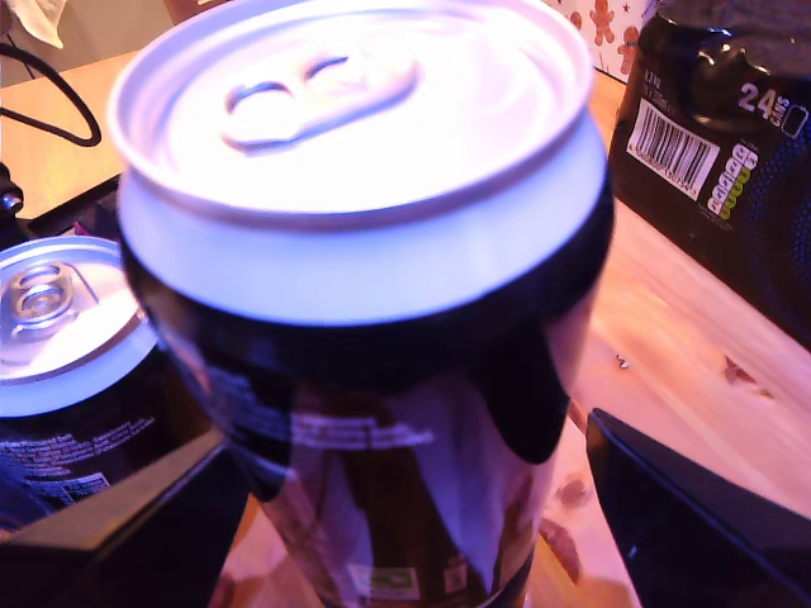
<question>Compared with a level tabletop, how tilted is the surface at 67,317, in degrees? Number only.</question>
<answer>7</answer>
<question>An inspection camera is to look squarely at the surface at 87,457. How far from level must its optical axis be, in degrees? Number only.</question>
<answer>7</answer>
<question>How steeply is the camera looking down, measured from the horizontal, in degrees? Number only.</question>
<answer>48</answer>
